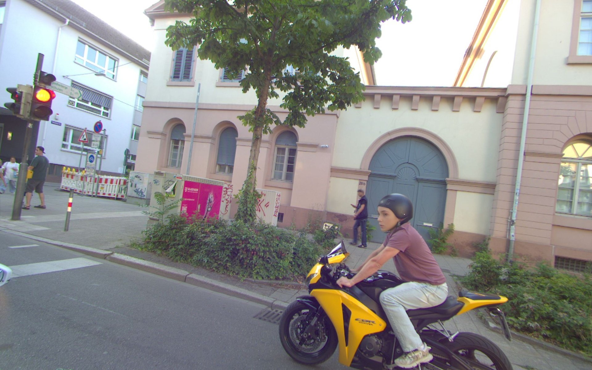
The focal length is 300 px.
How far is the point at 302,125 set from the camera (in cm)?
852

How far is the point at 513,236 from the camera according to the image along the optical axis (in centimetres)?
929

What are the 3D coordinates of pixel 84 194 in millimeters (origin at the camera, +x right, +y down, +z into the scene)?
(-10872, 61, 15558)

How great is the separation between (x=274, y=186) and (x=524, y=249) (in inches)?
338

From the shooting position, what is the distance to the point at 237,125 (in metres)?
12.6

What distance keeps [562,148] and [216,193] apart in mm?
10285

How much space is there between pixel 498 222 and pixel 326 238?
5.60m

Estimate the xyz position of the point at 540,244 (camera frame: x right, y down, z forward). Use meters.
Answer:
(7.27, 1.47, 9.11)

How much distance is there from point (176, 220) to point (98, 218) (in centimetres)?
470

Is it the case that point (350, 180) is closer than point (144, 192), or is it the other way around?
point (350, 180)

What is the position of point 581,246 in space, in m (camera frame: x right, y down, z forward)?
(8.48, 1.52, 9.07)

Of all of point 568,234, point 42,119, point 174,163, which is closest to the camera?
point 42,119

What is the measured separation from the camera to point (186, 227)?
6.06 m

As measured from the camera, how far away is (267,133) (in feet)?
21.4

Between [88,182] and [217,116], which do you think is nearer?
[217,116]

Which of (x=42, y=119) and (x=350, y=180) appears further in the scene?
(x=350, y=180)

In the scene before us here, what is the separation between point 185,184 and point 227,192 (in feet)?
8.78

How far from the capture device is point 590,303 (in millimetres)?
4785

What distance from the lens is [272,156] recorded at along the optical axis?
12.4 meters

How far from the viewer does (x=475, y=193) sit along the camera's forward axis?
33.4 ft

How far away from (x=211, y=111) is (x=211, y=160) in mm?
1998

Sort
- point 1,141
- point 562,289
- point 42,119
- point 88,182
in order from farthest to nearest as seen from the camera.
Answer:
point 1,141 > point 88,182 > point 42,119 > point 562,289

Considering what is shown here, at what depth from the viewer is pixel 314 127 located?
38.0 feet
